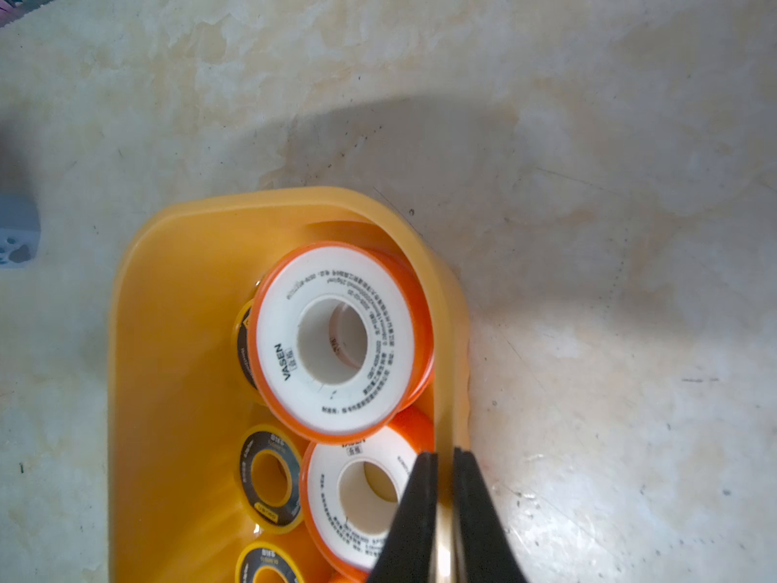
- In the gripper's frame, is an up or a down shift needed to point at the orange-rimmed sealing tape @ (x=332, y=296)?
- up
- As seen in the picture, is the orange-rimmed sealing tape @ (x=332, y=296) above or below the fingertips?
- above
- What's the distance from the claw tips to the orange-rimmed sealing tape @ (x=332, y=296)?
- ~0.07 m
